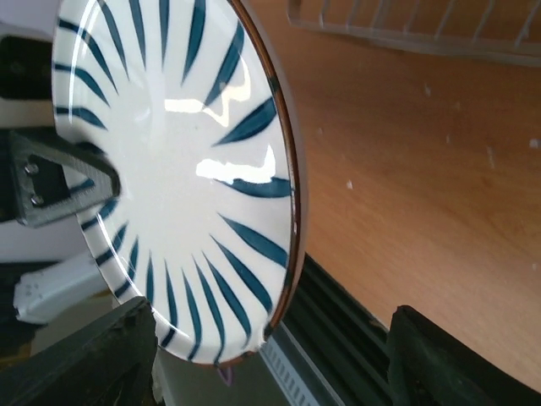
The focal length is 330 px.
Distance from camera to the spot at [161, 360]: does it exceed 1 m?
no
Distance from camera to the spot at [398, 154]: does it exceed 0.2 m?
yes
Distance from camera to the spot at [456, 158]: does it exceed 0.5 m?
no
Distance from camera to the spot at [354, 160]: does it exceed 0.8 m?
no
